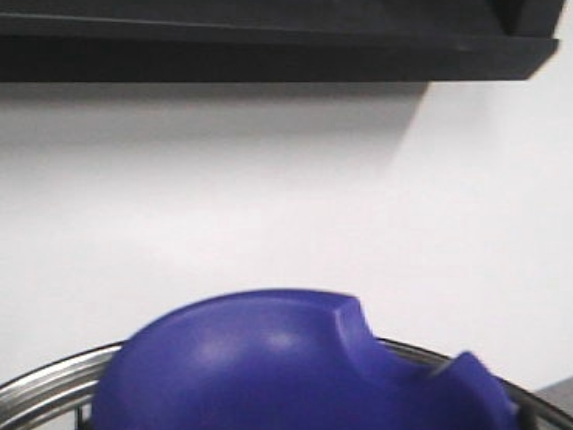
Question: Where along the depth axis is the point at x=343, y=329, counting from the camera? (Unit: meters)
Answer: 0.132m, roughly.

Question: Where along the depth axis is the point at x=295, y=303, counting from the camera? (Unit: meters)
Answer: 0.134m, roughly.

Question: Where along the depth axis is the point at x=567, y=280, counting from the camera? (Unit: meters)
Answer: 0.637m, roughly.

Question: Where along the depth axis is the point at x=250, y=123, counting from the camera? (Unit: meters)
Answer: 0.388m, roughly.

Question: Where along the depth axis is the point at x=353, y=22, counting from the camera? (Unit: meters)
Answer: 0.326m, roughly.

Question: Where along the depth axis is the point at x=264, y=55, counting from the camera? (Unit: meters)
Answer: 0.300m, roughly.

